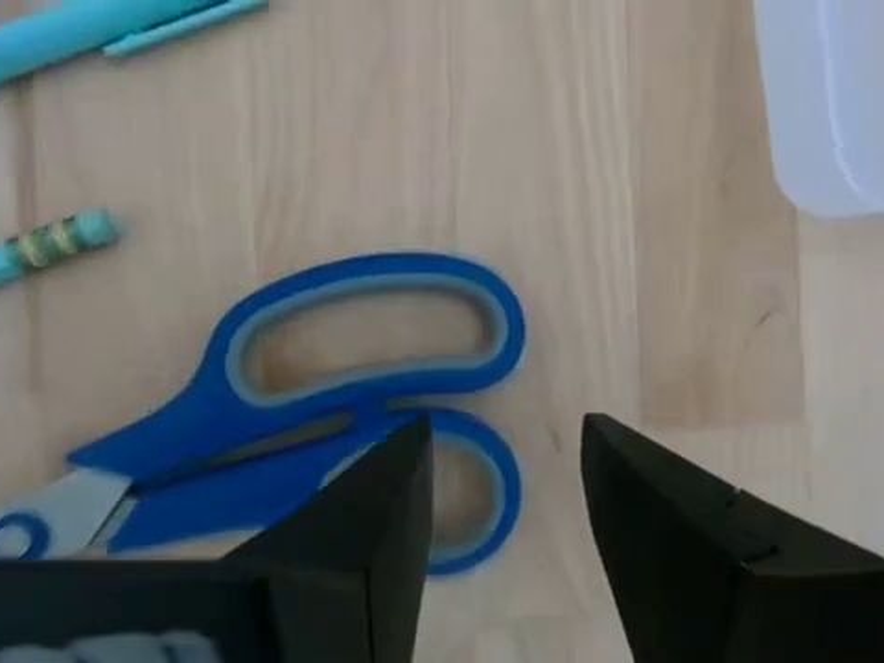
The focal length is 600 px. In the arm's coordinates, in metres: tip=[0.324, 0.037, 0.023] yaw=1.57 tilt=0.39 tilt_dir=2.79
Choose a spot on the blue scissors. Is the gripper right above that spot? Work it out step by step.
Blue scissors: at (308, 415)
Going straight down, the gripper lands at: (474, 412)
Gap right in the picture ≈ -0.038 m
Gap up in the picture ≈ 0.000 m
Picture right, in the arm's axes = (cos(yaw), sin(yaw)) = (cos(1.57), sin(1.57)) = (0.001, 1.000)
Picture up, in the arm's axes = (-sin(yaw), cos(yaw)) = (-1.000, 0.001)
Move = gap right × picture right + gap up × picture up = -0.038 × (0.001, 1.000) + 0.000 × (-1.000, 0.001) = (0.000, -0.038) m
New position = tip + move = (0.324, 0.037) + (0.000, -0.038) = (0.324, -0.001) m
Distance to move = √(0.000² + (-0.038)²) = 0.038 m
Lined up (within 0.02 m)? 0.038 ≥ 0.02, so no
